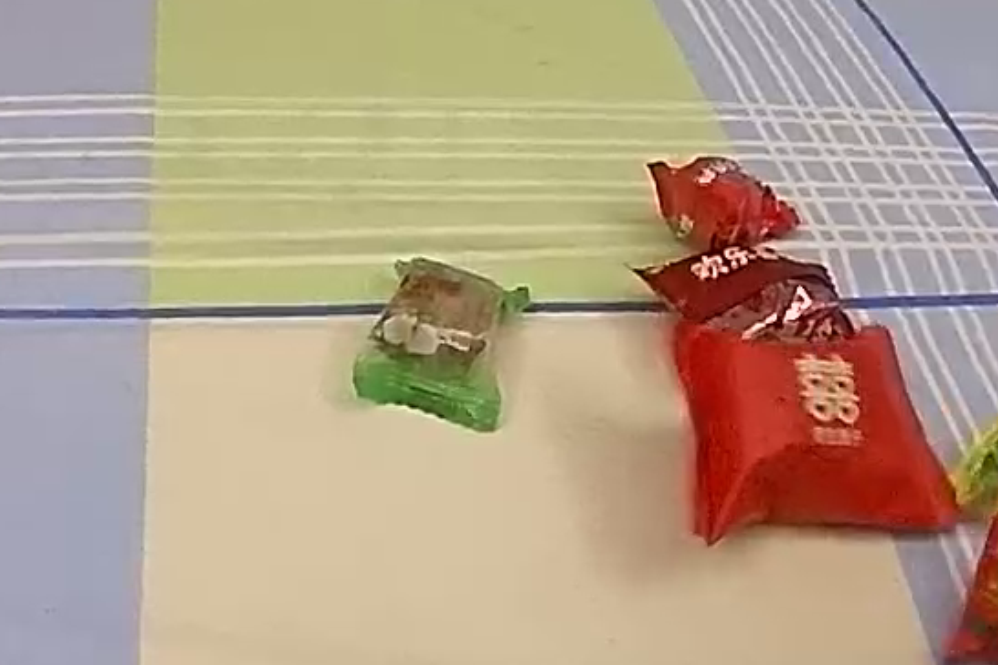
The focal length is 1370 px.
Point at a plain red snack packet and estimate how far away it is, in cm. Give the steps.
Location: (799, 426)
Edges: (811, 342), (821, 523)
Size in the image = √((821 - 811)² + (523 - 342)²) = 181 px
Actual size ≈ 3.6 cm
Depth = focal length × actual size / size in the image = 1370 × 3.6 / 181 = 27.2 cm
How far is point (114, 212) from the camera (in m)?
0.307
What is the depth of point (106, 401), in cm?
26.8
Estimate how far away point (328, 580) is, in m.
0.246
